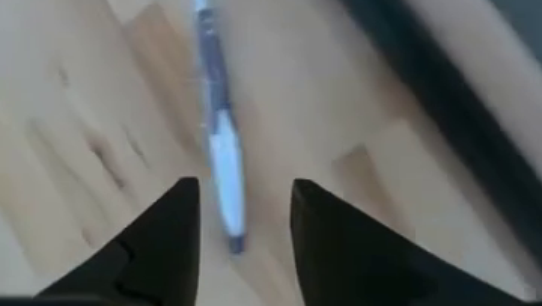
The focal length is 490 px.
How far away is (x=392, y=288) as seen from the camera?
0.07 m

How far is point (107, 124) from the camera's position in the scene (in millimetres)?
256

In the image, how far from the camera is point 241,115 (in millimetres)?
240

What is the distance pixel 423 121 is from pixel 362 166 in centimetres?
3.3

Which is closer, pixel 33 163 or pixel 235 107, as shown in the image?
pixel 235 107

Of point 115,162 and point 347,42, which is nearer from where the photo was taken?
point 347,42

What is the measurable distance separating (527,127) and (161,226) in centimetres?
17.7

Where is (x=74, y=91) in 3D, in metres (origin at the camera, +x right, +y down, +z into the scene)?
(-0.109, -0.034, 0.257)

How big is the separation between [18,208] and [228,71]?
15.1cm

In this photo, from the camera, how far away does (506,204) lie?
218mm

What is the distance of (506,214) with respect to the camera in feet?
0.73

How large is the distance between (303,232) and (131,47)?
0.18 metres

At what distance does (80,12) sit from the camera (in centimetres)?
25.0

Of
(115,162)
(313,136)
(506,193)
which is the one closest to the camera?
(506,193)

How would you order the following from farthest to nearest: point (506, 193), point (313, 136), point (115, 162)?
1. point (115, 162)
2. point (313, 136)
3. point (506, 193)

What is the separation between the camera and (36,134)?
10.45 inches

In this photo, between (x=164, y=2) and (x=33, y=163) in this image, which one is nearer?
(x=164, y=2)

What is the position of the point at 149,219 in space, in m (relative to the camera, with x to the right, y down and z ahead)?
(-0.021, 0.011, 0.082)

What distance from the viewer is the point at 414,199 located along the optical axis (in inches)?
9.08

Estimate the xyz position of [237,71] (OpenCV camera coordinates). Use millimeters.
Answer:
(-17, -40, 238)

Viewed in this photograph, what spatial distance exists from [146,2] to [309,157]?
114 millimetres

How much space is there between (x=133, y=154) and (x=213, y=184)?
1.83 inches

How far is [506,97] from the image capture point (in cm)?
20.9
